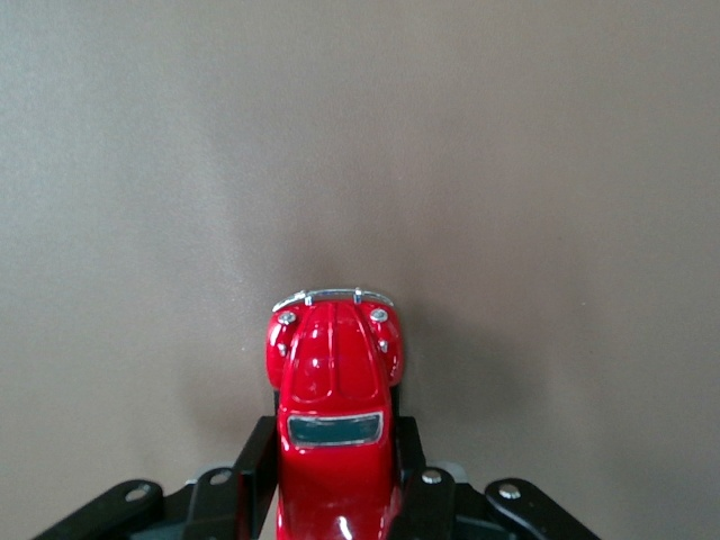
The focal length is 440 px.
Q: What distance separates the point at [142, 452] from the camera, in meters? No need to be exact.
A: about 0.17 m
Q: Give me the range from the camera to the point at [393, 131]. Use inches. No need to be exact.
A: about 6 in
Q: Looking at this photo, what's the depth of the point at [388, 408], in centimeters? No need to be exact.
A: about 13 cm
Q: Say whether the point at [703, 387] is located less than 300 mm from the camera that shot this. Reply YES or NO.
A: YES
